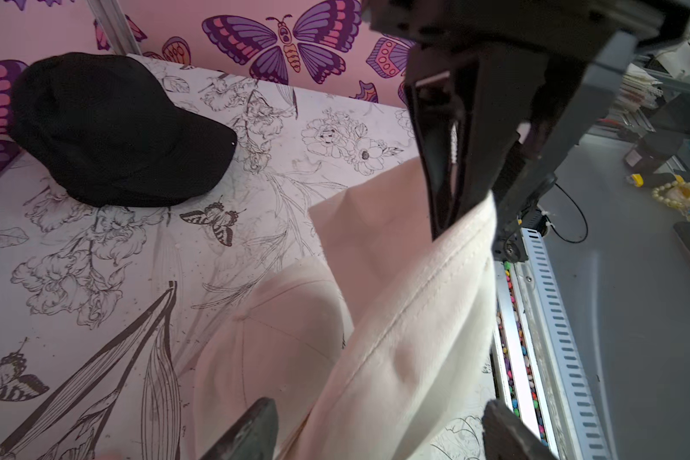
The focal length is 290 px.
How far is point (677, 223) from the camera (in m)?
0.569
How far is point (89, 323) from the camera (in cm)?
33.2
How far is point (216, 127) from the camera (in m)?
0.480
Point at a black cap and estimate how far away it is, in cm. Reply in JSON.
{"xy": [113, 129], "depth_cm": 35.4}
